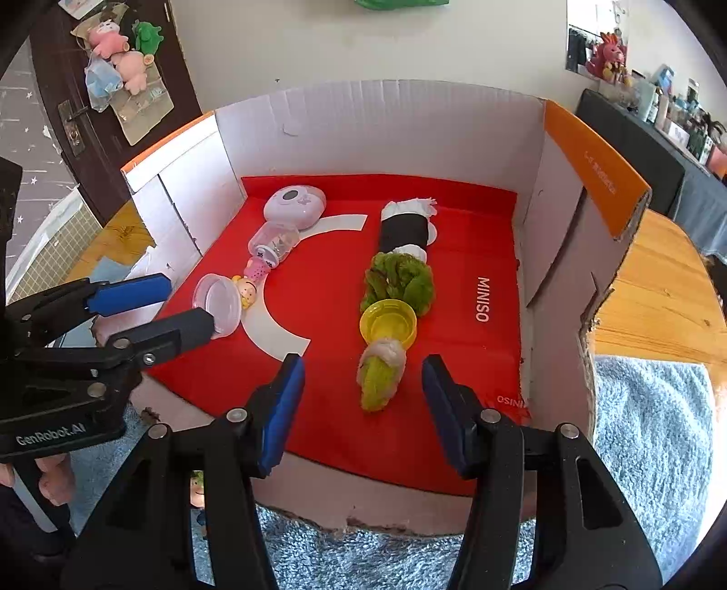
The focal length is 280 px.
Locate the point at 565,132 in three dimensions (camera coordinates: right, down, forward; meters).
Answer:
(0.108, -0.083, 0.101)

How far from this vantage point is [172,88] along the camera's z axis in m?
0.894

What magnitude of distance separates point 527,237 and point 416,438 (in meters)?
0.157

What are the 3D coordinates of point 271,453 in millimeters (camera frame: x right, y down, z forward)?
(-26, 47, 67)

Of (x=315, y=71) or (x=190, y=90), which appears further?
(x=190, y=90)

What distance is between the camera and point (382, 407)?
128mm

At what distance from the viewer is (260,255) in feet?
0.630

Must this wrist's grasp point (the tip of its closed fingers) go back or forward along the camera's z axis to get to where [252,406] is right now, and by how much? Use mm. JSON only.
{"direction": "back", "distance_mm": 50}

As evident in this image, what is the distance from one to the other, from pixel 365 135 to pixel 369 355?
163 millimetres

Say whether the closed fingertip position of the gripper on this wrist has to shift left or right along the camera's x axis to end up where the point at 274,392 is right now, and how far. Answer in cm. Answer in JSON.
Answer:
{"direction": "left", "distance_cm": 3.1}

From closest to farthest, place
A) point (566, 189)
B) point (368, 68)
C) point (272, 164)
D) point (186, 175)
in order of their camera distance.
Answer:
point (566, 189)
point (186, 175)
point (272, 164)
point (368, 68)

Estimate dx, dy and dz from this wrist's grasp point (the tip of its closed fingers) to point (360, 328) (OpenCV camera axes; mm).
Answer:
(-2, -16, 21)

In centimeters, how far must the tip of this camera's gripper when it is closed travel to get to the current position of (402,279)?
5.3

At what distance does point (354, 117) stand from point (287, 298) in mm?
145

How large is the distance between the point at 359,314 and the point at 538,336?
0.352ft

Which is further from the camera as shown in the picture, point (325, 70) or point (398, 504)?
point (325, 70)

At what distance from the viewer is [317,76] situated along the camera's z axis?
3.090 feet

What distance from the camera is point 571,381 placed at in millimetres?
86

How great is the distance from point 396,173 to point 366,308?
0.118 meters

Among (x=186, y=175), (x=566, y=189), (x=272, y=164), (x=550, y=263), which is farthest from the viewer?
(x=272, y=164)

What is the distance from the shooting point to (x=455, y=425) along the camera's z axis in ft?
0.238

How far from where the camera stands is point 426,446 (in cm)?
11.0

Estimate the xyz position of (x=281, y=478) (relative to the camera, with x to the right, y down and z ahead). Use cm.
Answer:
(-3.6, 8.7, 10.4)

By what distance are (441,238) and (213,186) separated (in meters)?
0.209

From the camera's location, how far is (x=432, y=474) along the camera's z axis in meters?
0.100

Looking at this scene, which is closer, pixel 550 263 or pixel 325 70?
pixel 550 263

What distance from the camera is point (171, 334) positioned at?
0.101m
